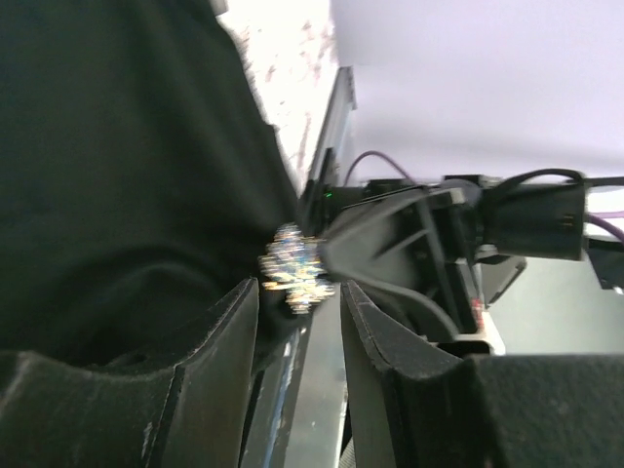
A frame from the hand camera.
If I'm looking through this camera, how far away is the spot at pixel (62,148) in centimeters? 14.3 centimeters
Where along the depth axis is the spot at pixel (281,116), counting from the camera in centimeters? 38.4 centimeters
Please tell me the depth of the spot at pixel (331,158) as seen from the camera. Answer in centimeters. 58.8 centimeters
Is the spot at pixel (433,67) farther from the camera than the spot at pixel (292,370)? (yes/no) Yes
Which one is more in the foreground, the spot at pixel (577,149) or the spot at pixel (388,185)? The spot at pixel (388,185)
